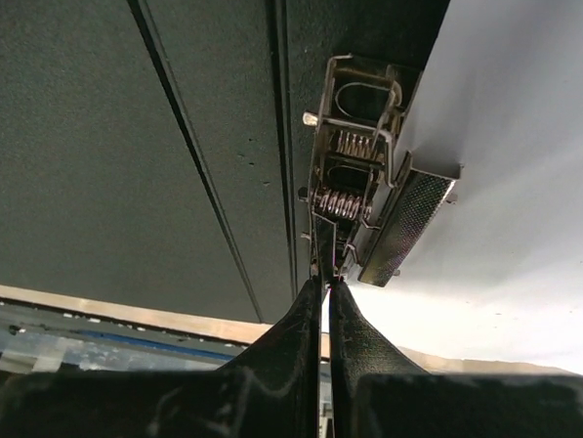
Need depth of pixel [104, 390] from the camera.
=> Around 34 millimetres
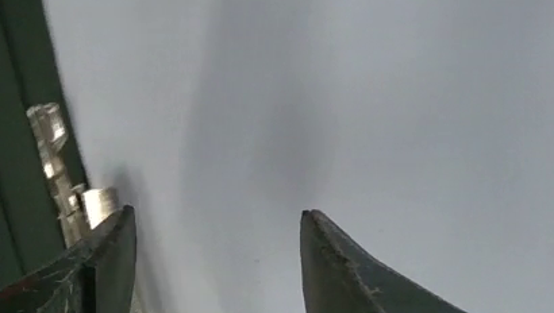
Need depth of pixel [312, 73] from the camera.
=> Around 193 millimetres
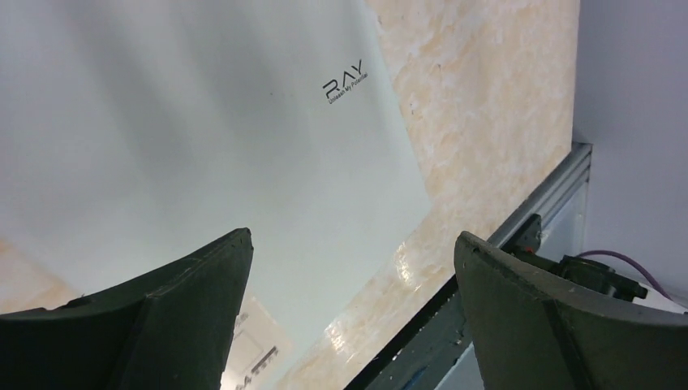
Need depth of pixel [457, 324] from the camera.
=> Around 464 millimetres
